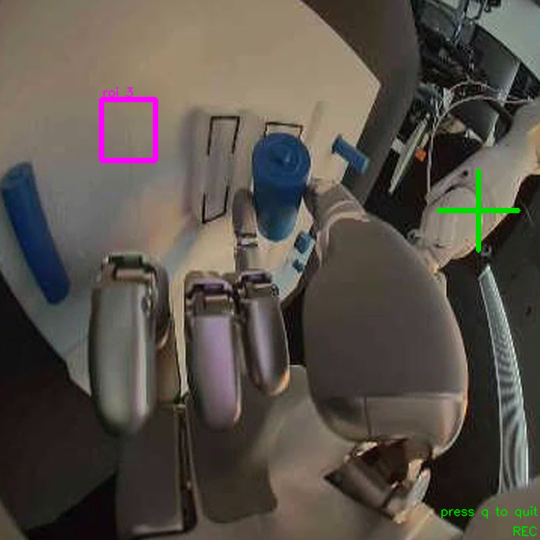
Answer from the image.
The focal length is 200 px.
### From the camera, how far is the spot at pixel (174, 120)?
83 millimeters.

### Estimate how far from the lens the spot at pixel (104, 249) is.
89 millimeters.

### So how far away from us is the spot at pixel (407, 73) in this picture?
285 millimeters.

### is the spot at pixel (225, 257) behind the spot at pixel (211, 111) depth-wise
Yes.

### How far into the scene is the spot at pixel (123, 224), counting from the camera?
91 millimeters.

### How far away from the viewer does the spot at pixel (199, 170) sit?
104 millimeters.

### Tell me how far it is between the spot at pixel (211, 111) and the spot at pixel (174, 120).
22 millimeters.

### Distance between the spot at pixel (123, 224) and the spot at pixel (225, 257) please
99 millimeters.

